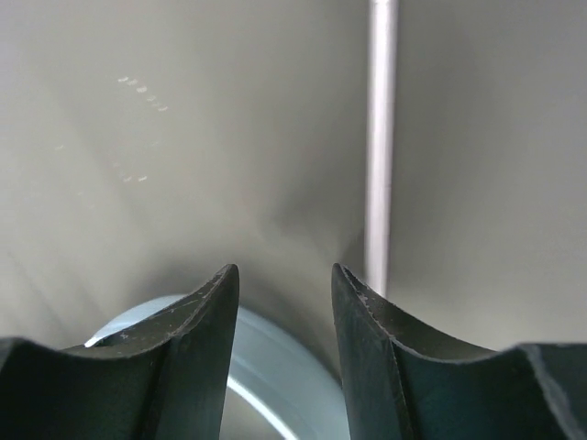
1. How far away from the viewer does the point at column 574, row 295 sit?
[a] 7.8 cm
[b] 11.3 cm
b
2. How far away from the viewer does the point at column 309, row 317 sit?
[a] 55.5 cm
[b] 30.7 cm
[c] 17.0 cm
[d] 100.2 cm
c
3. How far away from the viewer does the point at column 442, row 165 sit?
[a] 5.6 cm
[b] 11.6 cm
b
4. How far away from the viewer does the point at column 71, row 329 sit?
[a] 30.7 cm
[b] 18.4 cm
a
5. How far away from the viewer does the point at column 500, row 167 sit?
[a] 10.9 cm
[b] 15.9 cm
a
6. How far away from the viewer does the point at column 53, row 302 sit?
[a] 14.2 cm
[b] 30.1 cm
b
